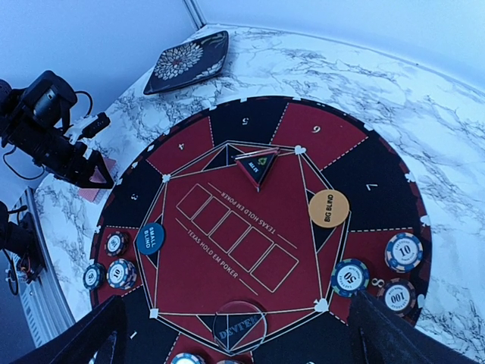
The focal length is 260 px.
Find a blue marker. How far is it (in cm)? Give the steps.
Position in the image: (151, 237)
Endpoints: (142, 254), (158, 223)
Size in the image = √((158 − 142)² + (254 − 223)²) = 35 px
Physical size ≈ 4.9 cm
Depth = focal length × physical size ÷ size in the image = 260 × 4.9 ÷ 35 = 36.4 cm
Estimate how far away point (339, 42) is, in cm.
46.2
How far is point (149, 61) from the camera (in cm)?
69.6
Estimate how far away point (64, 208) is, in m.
0.47
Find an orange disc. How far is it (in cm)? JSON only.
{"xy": [329, 208], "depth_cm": 29.1}
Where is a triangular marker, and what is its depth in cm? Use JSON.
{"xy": [256, 167], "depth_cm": 35.4}
